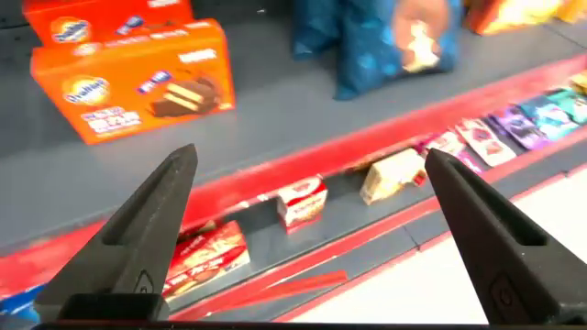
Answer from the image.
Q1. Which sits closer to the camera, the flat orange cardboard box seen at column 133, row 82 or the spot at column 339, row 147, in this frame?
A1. the flat orange cardboard box seen at column 133, row 82

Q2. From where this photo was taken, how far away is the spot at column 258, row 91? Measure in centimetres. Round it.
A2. 42 centimetres

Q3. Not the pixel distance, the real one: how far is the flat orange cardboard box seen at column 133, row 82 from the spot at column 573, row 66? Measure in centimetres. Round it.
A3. 66 centimetres

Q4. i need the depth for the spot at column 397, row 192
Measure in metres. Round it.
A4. 0.80 metres

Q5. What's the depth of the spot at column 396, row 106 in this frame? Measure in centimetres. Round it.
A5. 40 centimetres

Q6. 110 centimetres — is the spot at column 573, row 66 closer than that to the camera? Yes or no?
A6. yes

